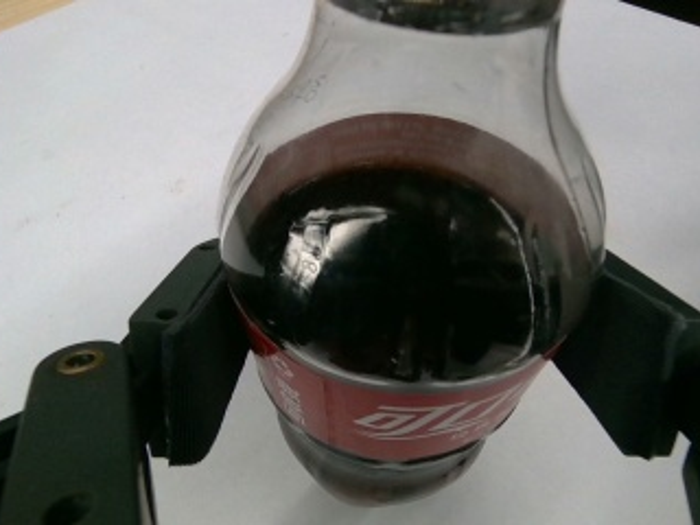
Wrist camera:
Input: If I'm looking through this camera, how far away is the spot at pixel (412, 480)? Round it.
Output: roughly 10 centimeters
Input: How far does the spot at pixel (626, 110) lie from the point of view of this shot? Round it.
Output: roughly 31 centimeters
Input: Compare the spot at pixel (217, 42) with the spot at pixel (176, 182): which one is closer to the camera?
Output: the spot at pixel (176, 182)
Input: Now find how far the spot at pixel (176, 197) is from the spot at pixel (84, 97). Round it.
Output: roughly 11 centimeters
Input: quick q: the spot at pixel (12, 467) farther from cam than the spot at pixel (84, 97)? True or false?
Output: false
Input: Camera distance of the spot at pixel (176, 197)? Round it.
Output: roughly 26 centimeters
